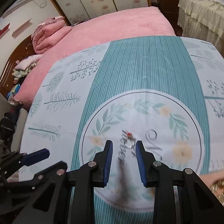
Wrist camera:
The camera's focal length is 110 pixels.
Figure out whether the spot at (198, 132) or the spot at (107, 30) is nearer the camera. The spot at (198, 132).
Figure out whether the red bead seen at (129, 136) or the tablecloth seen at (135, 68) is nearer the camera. The red bead.
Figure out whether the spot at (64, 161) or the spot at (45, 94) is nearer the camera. The spot at (64, 161).
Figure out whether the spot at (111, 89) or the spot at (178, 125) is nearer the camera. The spot at (178, 125).
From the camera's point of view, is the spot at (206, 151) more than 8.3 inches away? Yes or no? No.
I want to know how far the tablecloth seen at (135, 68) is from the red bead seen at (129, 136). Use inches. About 5.7 inches.
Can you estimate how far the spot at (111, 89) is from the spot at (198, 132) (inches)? About 6.9 inches.
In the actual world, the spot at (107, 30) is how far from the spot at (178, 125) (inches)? About 36.5 inches.
